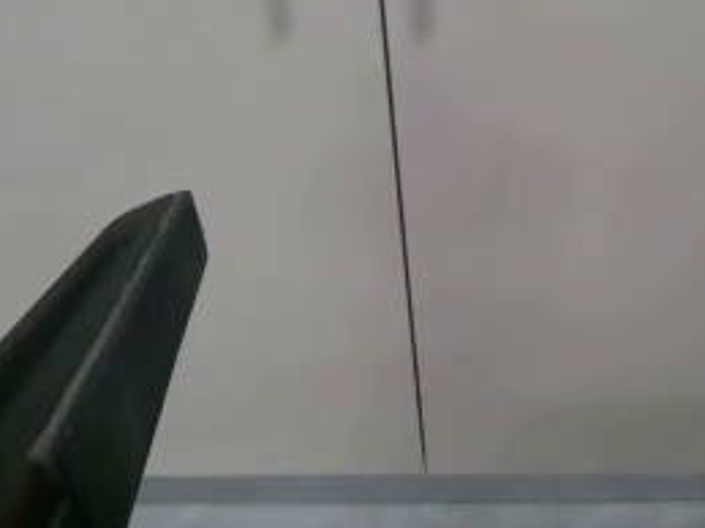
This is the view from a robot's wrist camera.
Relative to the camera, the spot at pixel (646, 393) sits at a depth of 694mm.
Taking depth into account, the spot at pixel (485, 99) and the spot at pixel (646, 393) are 301mm apart.
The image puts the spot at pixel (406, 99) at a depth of 543mm.
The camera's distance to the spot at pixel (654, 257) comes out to 603mm.
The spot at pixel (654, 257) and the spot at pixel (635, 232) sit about 28mm from each other.
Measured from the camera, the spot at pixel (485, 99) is 537mm away.
